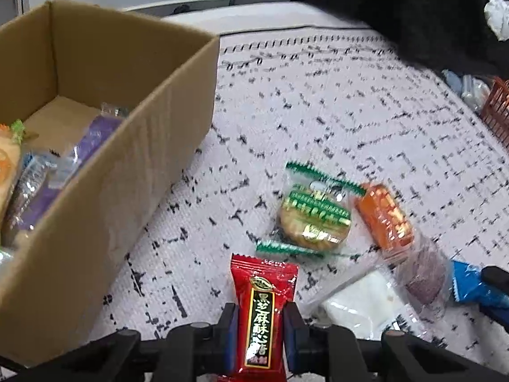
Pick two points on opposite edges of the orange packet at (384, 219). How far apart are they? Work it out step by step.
Real span ≈ 2.9 cm
Endpoints: (368, 230), (401, 209)
Span in pixels = sqrt((401 - 368)^2 + (230 - 209)^2) = 39 px
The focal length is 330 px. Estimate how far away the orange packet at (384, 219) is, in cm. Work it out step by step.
Distance = focal length * real span / span in pixels = 330 * 2.9 / 39 = 24.5 cm
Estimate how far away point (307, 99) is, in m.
0.30
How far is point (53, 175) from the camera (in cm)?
16.7
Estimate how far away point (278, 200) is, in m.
0.23
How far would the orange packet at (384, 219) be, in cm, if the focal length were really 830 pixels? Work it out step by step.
Distance = focal length * real span / span in pixels = 830 * 2.9 / 39 = 61.7 cm
